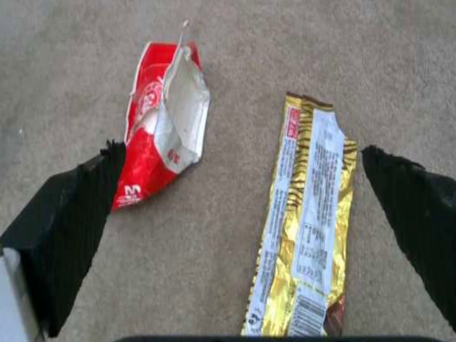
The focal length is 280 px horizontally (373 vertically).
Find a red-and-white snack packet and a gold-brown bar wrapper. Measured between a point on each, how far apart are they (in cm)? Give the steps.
Red-and-white snack packet: at (170, 94), depth ~ 25.7 cm
Gold-brown bar wrapper: at (280, 302), depth ~ 22.1 cm
Difference across the image ~ 15.8 cm
Depth difference = 25.7 - 22.1 = 3.6 cm
Distance = sqrt(difference across the image**2 + depth difference**2) = sqrt(15.8**2 + 3.6**2) = 16.2 cm
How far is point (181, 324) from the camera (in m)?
0.233
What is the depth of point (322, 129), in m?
0.282
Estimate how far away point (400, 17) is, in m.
0.348
